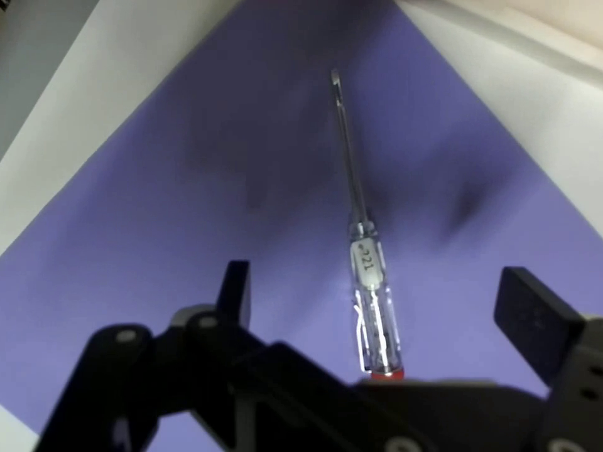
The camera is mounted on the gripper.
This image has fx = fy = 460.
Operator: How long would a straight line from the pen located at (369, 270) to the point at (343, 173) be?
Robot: 4.4 cm.
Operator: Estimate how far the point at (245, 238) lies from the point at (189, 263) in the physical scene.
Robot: 2.8 cm.
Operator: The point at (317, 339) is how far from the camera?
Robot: 21.8 cm.
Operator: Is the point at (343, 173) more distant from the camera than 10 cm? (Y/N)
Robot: Y.
